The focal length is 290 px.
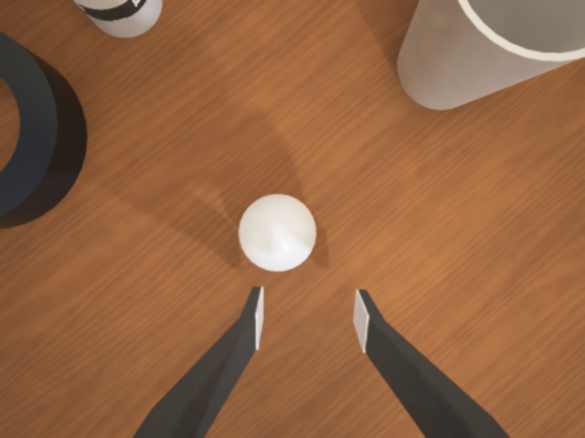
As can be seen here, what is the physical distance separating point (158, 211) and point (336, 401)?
0.165 meters

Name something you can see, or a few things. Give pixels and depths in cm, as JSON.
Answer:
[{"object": "cup", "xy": [479, 58], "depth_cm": 12.1}, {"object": "ball", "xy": [277, 233], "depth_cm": 14.0}]

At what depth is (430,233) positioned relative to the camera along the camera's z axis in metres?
0.186

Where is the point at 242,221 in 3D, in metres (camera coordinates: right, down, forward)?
(-0.026, 0.001, 0.152)

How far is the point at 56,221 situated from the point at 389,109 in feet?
0.729

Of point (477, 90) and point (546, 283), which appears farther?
point (546, 283)

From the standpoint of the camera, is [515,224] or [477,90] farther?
[515,224]

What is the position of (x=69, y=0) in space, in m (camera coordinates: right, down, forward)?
(-0.140, -0.138, 0.181)

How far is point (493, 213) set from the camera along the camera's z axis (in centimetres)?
18.7

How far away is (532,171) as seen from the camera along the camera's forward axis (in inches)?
7.42

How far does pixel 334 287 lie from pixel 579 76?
214mm

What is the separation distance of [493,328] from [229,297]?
17.1 cm

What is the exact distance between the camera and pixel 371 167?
18.5cm

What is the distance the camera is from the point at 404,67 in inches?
6.81

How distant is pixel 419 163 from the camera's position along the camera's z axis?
18.6 cm

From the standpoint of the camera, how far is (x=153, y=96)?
182 millimetres

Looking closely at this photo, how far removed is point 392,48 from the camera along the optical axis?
0.187 meters
